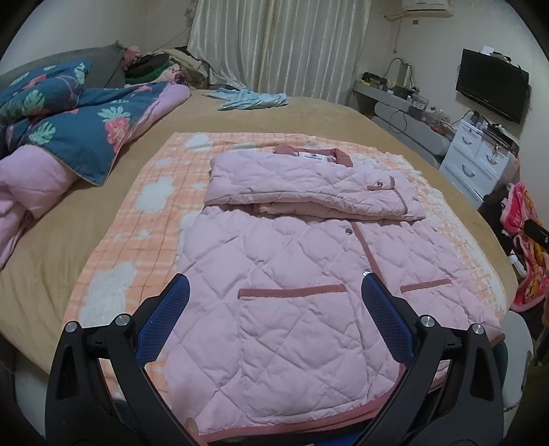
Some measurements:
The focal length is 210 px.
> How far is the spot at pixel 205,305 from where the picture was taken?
0.227 m
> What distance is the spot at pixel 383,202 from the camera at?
0.409 m
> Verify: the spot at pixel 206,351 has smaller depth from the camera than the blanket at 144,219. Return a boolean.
true
